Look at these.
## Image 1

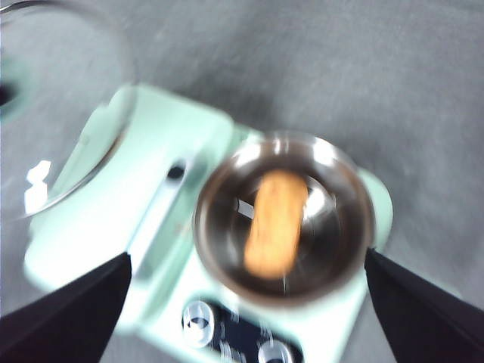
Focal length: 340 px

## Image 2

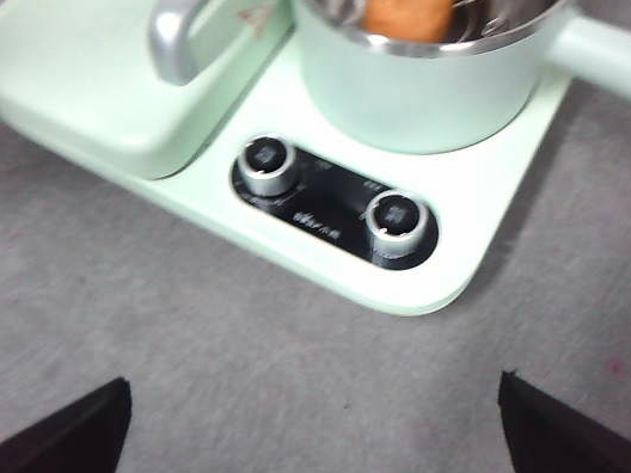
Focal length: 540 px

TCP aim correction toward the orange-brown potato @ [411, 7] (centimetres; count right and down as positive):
(5, -10)
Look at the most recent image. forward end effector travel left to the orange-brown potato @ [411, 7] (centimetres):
21
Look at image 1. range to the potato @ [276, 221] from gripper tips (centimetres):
17
